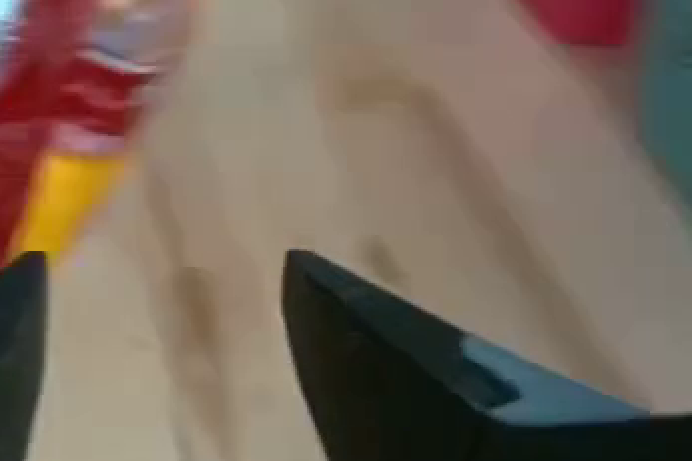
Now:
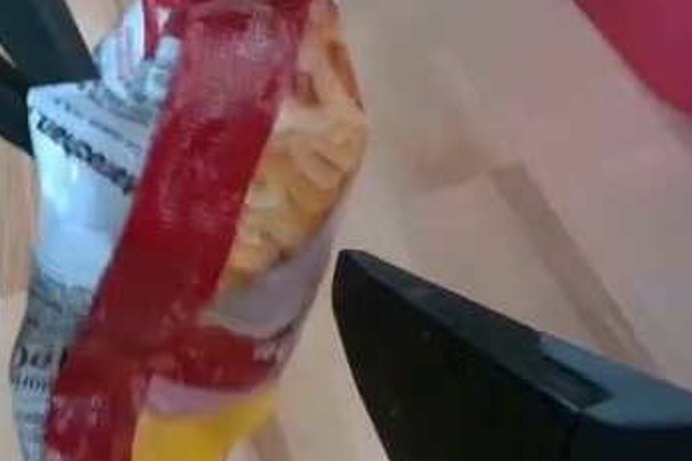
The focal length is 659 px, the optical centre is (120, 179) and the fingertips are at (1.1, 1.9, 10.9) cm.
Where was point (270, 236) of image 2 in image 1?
out of view
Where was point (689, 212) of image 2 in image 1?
[564, 118]
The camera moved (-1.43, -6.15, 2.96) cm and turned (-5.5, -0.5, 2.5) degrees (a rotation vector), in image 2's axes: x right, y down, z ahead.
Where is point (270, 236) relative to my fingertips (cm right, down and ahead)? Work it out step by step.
Same point in image 1: out of view, so can't triangulate
Depth: about 9.1 cm
Right of the camera = (x - centre x) * depth / focal length = (270 - 120) * 9.1 / 659 = 2.1 cm
Down from the camera = (y - centre y) * depth / focal length = (236 - 179) * 9.1 / 659 = 0.8 cm
Offset = (right, down, depth) - fingertips = (2.1, 0.8, 9.1) - (1.1, 1.9, 10.9) = (1.0, -1.1, -1.8) cm
Between the fingers? maybe
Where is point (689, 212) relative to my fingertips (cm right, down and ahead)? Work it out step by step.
Same point in image 1: (564, 118)
Lens distortion: small
With the camera's turn undone = (564, 118) rotated by (5.5, 0.5, -2.5) degrees = (575, 33)
Parallax in y = 33 - 212 = -179 px
Pixels from centre = 33 - 179 = -146 px
Depth = (focal length * move down - pixels from centre * move ahead) / parallax = (659 * (-6.15) - (-146) * 2.96) / (-179) = (-4052.85 - (-432.16)) / (-179) = -3620.69 / (-179) = 20.2 cm
Right of the camera: about 17.7 cm
Down from the camera: about 1.0 cm
Offset = (right, down, depth) - fingertips = (17.7, 1.0, 20.2) - (1.1, 1.9, 10.9) = (16.6, -0.9, 9.3) cm
Between the fingers? no
